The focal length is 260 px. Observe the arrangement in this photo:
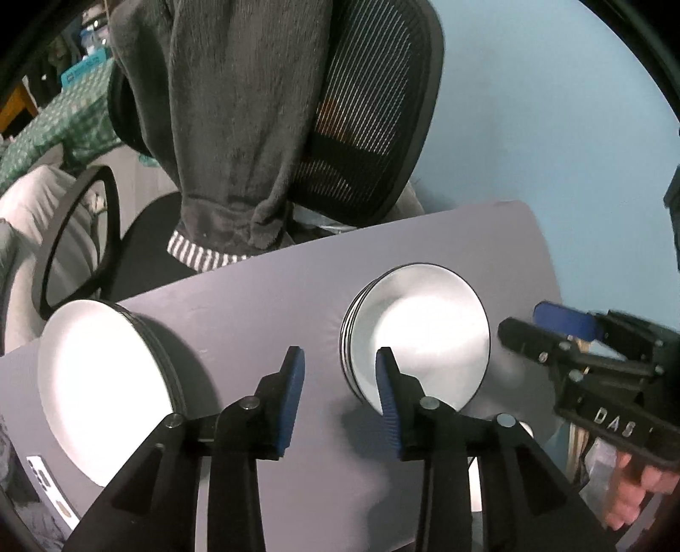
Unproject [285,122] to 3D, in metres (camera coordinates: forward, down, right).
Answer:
(0.242, -0.180, -0.058)

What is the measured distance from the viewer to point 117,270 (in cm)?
35.7

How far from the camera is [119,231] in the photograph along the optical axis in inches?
14.55

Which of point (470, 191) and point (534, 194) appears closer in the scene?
point (534, 194)

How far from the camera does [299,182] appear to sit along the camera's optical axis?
0.342 metres

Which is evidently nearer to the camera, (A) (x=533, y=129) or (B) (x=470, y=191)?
(A) (x=533, y=129)

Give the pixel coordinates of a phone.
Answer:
(46, 480)

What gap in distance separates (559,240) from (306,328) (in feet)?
1.203

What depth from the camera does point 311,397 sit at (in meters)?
0.205

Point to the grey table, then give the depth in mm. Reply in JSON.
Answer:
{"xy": [276, 297], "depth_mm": 214}

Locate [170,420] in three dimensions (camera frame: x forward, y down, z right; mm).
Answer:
(65, 44, -56)

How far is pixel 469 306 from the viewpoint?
17.0 centimetres

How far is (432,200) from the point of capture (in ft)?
1.753

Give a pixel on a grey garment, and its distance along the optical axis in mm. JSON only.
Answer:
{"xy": [238, 128], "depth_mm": 251}

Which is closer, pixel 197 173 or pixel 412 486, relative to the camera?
pixel 412 486

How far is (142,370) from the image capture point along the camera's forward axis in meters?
0.157

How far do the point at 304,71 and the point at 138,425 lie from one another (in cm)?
36.2

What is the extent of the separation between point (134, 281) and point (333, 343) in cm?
39.5

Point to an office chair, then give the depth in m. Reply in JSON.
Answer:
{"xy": [365, 128], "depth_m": 0.224}

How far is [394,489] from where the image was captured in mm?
201

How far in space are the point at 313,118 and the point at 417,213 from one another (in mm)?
410
